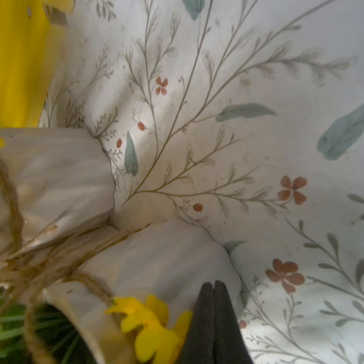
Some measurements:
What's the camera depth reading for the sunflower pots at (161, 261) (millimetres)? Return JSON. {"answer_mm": 110}
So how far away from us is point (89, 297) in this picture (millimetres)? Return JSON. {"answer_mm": 90}
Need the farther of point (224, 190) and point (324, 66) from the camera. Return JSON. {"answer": "point (224, 190)"}
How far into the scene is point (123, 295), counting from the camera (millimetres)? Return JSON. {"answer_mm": 94}
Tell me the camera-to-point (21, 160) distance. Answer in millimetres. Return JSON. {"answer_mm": 153}
